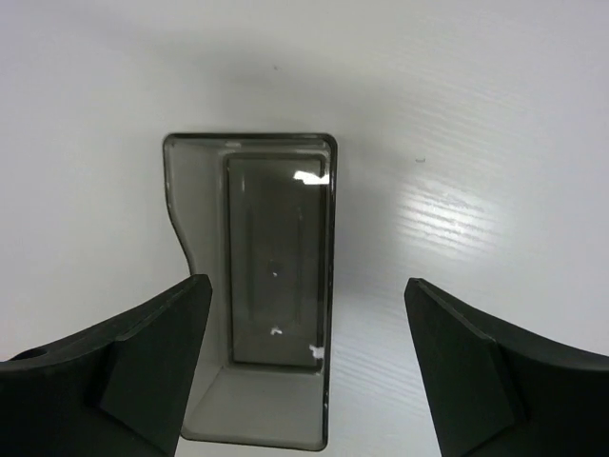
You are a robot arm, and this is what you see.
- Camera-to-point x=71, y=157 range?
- About 24.5 cm.
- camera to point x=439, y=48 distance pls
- About 21.1 cm.
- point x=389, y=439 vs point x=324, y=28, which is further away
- Point x=389, y=439.
